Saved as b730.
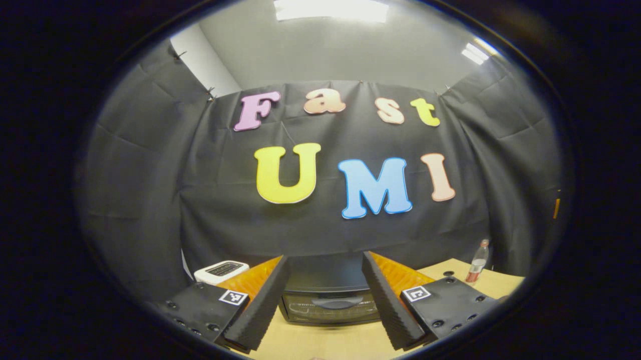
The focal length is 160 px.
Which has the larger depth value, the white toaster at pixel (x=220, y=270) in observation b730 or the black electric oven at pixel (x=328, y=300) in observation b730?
The white toaster.
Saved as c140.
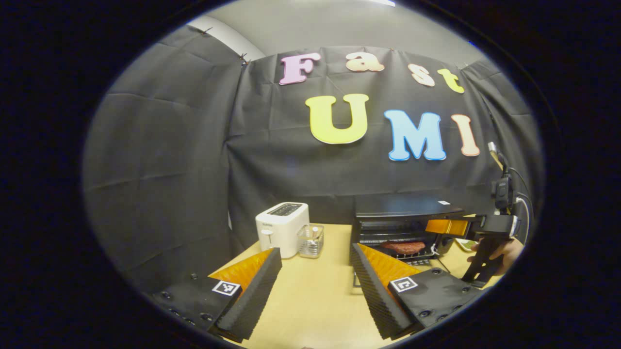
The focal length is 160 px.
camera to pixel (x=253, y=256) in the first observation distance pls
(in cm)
Approx. 68.5 cm.
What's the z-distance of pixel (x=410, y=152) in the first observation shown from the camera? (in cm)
Approx. 82.7 cm.
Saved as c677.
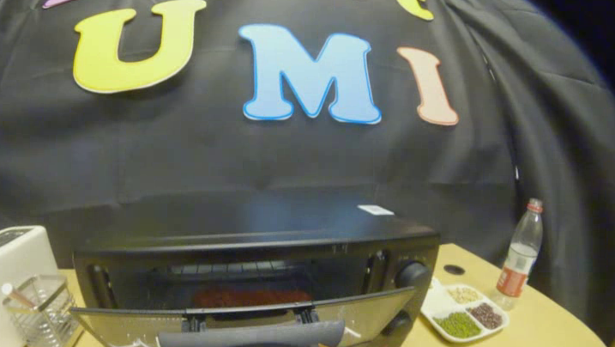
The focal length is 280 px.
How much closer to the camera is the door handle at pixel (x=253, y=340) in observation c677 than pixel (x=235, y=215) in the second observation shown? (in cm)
78.1 cm.
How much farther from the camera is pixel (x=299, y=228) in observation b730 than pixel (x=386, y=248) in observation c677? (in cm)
48.0 cm.
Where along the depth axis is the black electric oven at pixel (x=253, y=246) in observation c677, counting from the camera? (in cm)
Approx. 20.8 cm.
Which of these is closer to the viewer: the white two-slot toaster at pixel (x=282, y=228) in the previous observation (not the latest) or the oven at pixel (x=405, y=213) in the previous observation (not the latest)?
The oven.
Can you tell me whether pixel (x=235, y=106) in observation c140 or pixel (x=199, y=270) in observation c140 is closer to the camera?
Pixel (x=199, y=270) in observation c140.
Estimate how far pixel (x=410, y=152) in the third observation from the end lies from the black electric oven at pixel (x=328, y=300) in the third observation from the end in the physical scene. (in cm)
Approx. 91.2 cm.
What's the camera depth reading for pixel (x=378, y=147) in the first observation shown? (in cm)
Approx. 83.8 cm.
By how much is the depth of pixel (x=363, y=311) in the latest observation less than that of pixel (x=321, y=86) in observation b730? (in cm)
89.0 cm.
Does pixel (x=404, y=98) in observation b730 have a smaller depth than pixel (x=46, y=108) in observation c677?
No.
